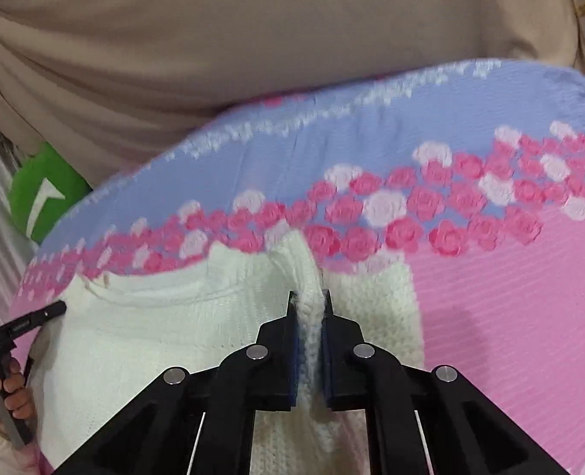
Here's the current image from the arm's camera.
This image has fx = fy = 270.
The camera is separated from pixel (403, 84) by 30.7 cm.
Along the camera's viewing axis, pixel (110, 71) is 33.5 cm out.
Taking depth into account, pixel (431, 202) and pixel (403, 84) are 22.4 cm apart.
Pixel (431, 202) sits 19.4 cm from the camera.
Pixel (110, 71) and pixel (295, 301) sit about 53.0 cm from each other.
